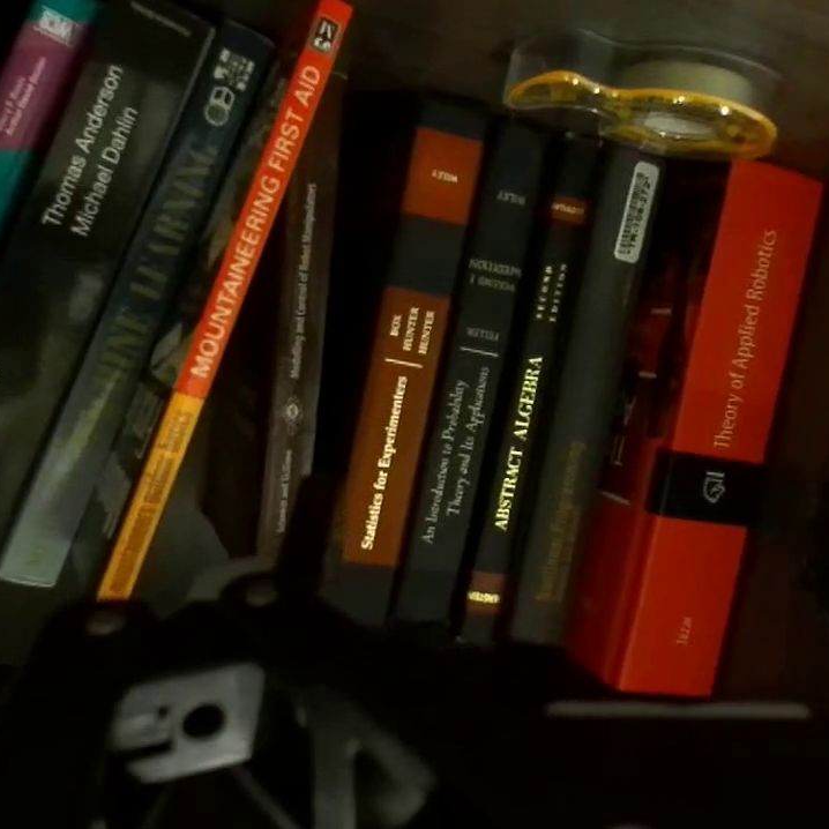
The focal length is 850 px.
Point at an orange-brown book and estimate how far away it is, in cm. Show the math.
Position in the image: (364, 558)
Endpoints: (372, 355), (437, 368)
Size in pixels = sqrt((437 - 372)^2 + (368 - 355)^2) = 66 px
Physical size ≈ 2.9 cm
Distance = focal length * physical size / size in pixels = 850 * 2.9 / 66 = 37.3 cm
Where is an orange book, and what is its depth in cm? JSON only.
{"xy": [122, 552], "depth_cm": 27.0}
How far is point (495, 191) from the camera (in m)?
0.369
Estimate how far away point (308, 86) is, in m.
0.270
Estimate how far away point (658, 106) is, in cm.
26.9
